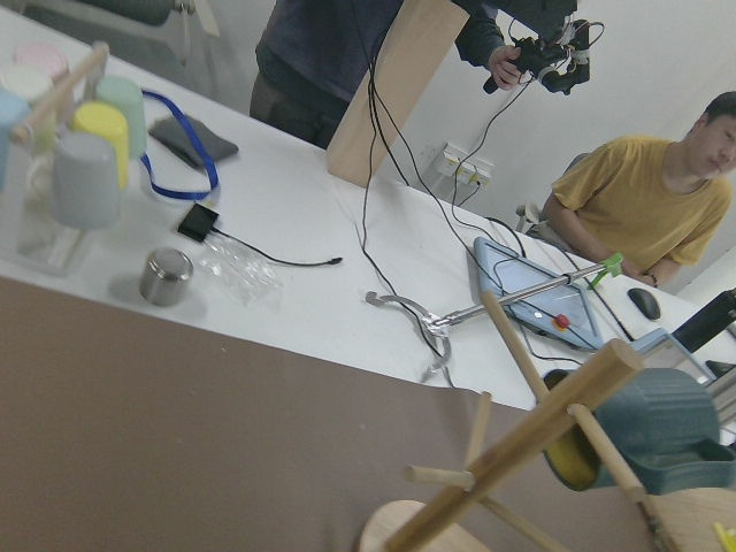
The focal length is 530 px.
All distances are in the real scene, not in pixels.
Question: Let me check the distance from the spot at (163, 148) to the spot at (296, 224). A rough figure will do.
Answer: About 278 millimeters.

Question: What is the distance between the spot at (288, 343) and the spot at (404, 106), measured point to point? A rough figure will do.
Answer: About 553 millimeters.

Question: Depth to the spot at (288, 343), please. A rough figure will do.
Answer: About 747 millimeters.

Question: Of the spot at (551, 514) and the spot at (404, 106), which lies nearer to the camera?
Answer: The spot at (551, 514).

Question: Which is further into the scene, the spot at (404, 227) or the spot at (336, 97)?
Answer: The spot at (336, 97).

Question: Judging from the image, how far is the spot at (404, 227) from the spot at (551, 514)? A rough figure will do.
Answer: About 655 millimeters.

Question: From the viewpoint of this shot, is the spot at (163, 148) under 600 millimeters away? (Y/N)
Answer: N.

